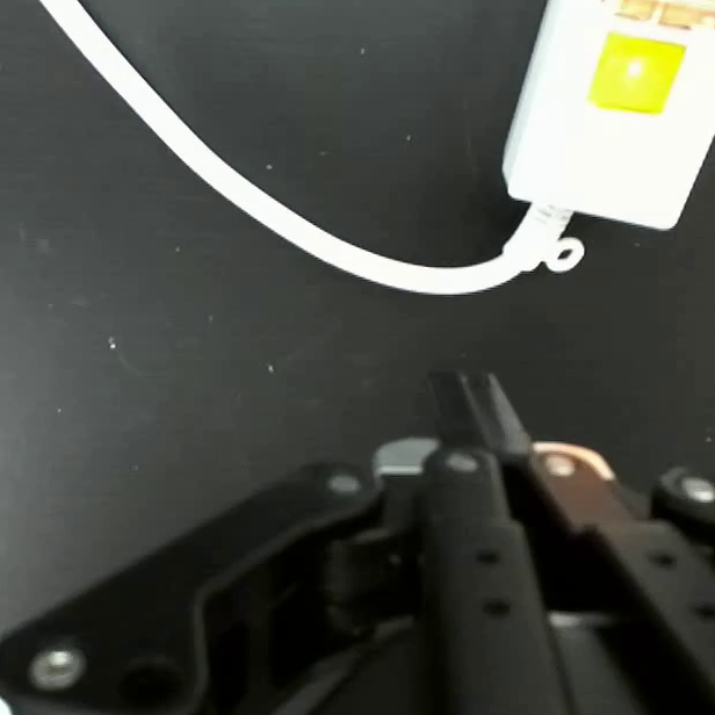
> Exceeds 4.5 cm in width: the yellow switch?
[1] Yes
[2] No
2
